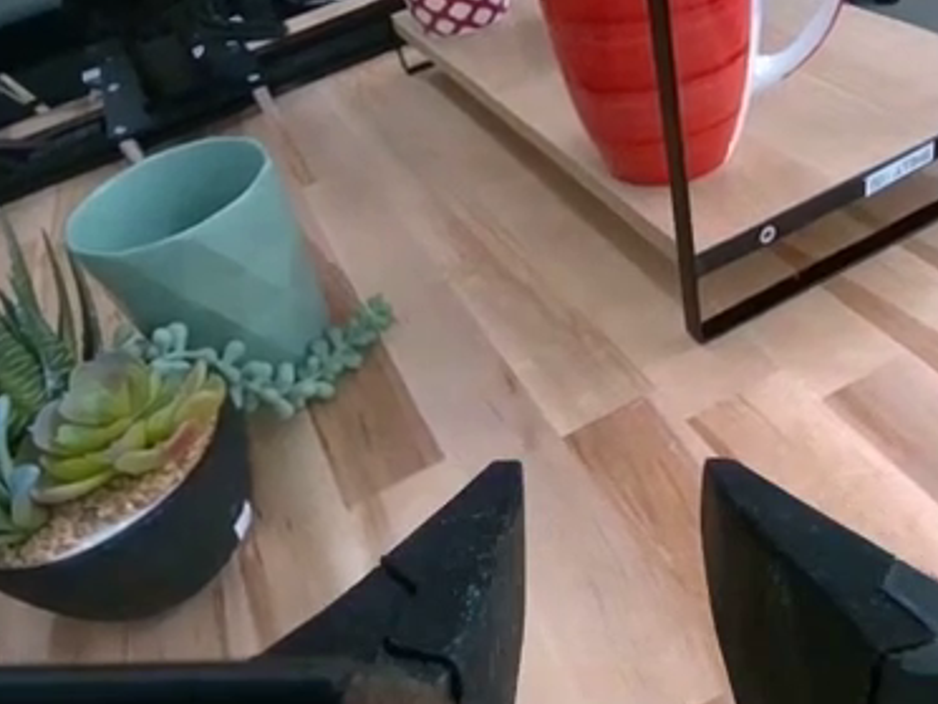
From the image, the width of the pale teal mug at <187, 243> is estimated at 79 mm.
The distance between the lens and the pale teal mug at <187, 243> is 311 mm.
